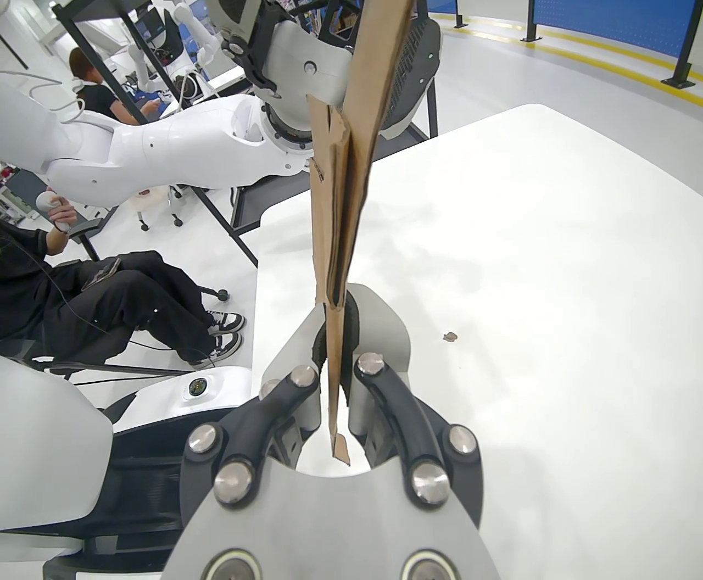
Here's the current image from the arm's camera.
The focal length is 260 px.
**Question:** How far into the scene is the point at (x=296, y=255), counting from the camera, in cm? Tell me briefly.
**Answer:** The distance between the lens and the point at (x=296, y=255) is 44.7 centimeters.

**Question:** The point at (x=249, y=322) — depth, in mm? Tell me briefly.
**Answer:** The camera is separated from the point at (x=249, y=322) by 1099 millimeters.

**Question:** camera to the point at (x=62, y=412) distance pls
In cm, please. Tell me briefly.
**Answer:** From the viewpoint of this photo, the point at (x=62, y=412) is 31.6 centimeters away.

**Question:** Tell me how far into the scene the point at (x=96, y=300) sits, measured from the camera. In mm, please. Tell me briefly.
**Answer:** From the lens, the point at (x=96, y=300) is about 735 millimeters away.

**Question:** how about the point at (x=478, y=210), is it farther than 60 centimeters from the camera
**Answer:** Nope

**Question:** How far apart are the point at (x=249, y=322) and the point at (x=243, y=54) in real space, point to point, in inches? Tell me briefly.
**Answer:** From the point at (x=249, y=322) to the point at (x=243, y=54) it is 41.0 inches.

